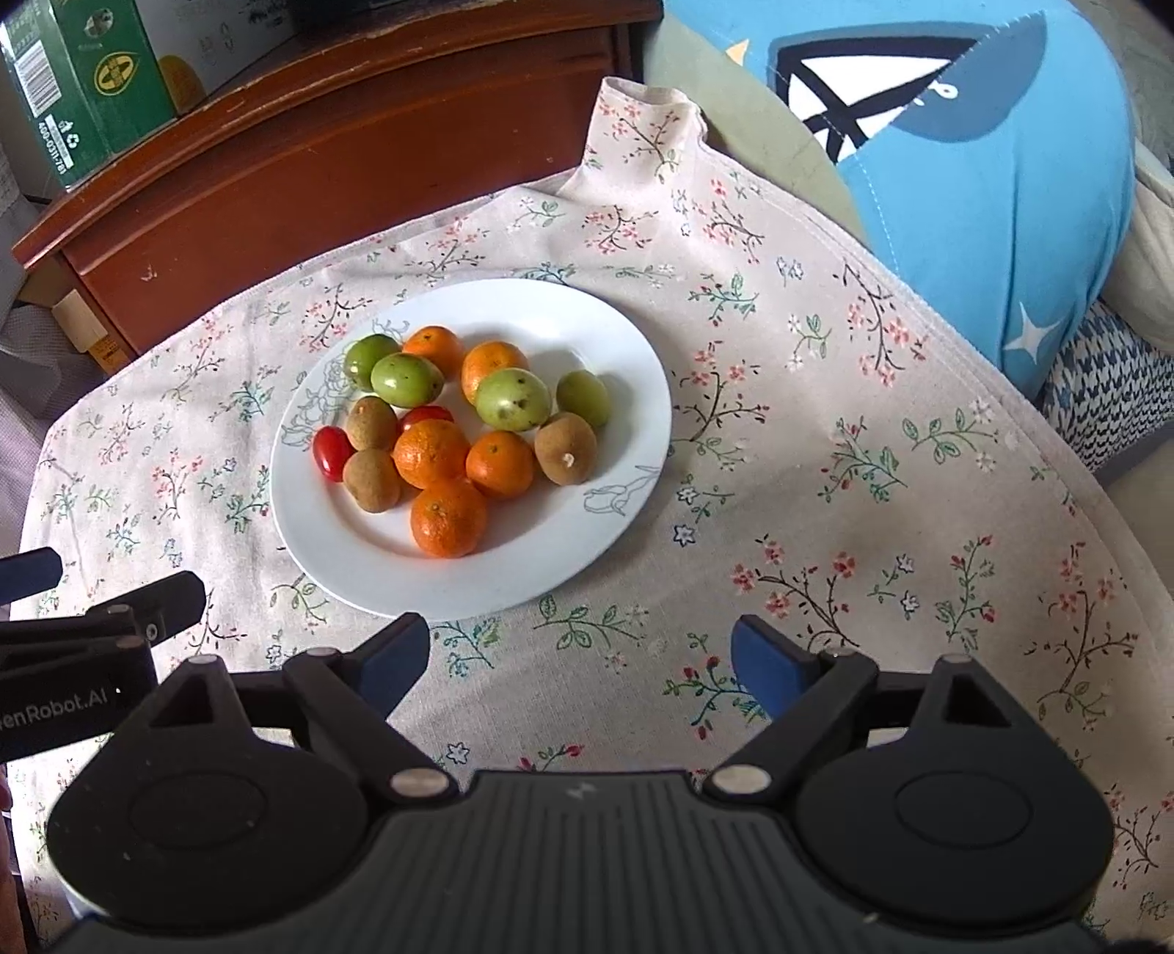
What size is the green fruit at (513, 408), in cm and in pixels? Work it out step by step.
True size: about 2.6 cm
Opposite edges: (513, 368), (513, 431)
Apparent size = 431 - 368 = 63 px
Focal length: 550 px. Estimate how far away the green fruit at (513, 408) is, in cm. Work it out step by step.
Distance = focal length * true size / apparent size = 550 * 2.6 / 63 = 22.7 cm
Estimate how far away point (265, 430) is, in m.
0.289
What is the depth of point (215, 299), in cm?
34.0
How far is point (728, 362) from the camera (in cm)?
27.9
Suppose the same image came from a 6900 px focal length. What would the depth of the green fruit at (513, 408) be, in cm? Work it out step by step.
Distance = focal length * true size / apparent size = 6900 * 2.6 / 63 = 284.8 cm
